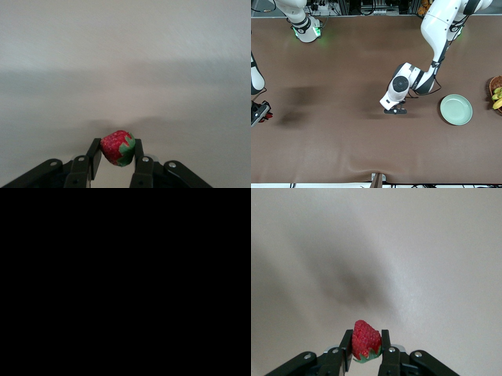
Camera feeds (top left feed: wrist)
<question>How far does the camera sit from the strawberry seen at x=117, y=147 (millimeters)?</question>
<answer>133mm</answer>
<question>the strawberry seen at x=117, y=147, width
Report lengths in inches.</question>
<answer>1.2in</answer>
